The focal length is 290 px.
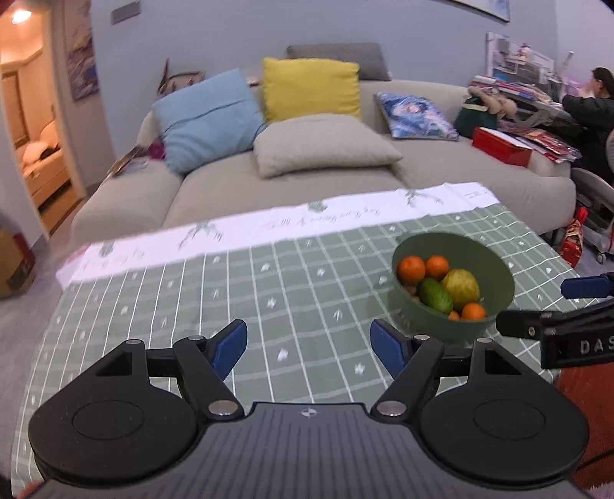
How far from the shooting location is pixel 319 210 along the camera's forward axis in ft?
2.23

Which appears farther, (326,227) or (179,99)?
(179,99)

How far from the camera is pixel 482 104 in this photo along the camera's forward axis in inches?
41.24

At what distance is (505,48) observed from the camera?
118.3cm

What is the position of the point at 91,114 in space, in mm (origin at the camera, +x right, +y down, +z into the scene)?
(-1964, -1289, 1791)

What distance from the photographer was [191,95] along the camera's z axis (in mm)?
1007

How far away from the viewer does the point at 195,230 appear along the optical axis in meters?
0.65

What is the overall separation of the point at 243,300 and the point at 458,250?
0.37 m

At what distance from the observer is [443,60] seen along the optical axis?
129.1 centimetres

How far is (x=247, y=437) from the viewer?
5.1cm

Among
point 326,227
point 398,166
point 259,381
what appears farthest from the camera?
point 398,166

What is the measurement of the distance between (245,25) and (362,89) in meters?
0.69

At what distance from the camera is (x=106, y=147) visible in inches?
78.87

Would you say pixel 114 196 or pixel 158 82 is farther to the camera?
pixel 158 82

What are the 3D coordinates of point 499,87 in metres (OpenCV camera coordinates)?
(1.093, -0.965, 1.150)

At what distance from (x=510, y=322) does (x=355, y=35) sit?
1599 mm

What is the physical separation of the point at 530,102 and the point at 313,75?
115.7 cm

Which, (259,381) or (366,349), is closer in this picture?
(259,381)

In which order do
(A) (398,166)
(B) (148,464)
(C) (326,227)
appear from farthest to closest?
(A) (398,166) > (C) (326,227) > (B) (148,464)

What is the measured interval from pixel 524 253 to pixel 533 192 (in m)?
0.60

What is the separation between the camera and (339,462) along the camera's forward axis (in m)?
0.04

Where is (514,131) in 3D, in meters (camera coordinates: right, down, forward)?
(1.063, -0.641, 1.083)

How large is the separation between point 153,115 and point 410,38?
4.701 feet
